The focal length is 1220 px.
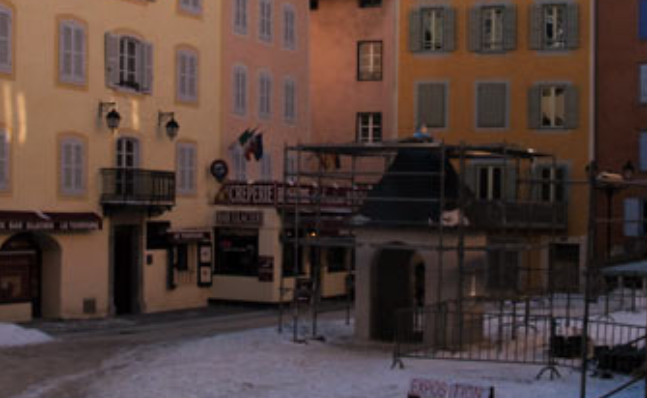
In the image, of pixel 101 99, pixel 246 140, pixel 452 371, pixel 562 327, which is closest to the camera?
pixel 452 371

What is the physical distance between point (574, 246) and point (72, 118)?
21459mm

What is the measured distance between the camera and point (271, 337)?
85.2ft

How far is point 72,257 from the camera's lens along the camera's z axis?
3021cm

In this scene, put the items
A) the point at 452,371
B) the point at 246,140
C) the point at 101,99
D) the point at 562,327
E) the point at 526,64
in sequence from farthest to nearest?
the point at 526,64 → the point at 246,140 → the point at 101,99 → the point at 562,327 → the point at 452,371

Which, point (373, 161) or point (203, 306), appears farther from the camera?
point (373, 161)

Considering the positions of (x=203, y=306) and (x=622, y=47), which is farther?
(x=622, y=47)

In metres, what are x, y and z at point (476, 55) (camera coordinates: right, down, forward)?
(5.74, -5.42, 46.11)

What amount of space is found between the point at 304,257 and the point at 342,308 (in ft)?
11.9

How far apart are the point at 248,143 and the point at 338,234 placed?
4.08m

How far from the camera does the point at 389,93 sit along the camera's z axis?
159ft

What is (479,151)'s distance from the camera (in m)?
23.9

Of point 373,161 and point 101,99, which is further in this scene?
point 373,161

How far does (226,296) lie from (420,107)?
1365cm

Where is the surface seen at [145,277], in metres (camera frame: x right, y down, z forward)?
(-4.87, 2.14, 33.42)

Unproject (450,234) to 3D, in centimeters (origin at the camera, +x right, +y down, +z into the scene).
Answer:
(240, 67, 2328)

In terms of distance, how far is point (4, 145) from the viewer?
28152mm

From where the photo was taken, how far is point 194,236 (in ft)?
115

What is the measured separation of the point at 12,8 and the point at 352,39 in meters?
22.9

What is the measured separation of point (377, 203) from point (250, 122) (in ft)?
50.6

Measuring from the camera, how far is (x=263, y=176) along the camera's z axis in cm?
4009

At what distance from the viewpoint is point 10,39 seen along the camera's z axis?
2831 cm

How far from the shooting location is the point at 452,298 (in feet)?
76.8
